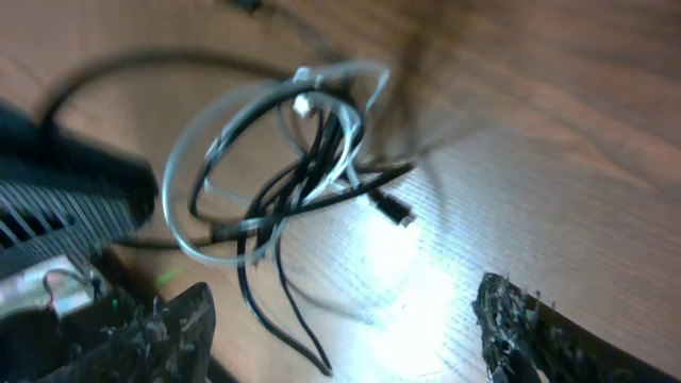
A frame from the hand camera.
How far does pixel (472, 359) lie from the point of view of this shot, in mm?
249 mm
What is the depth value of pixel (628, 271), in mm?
190 mm
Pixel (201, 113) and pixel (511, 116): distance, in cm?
28.5 cm
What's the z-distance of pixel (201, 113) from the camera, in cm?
35.1 cm
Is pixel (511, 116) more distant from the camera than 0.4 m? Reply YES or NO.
NO
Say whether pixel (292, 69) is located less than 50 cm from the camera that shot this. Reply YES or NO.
YES
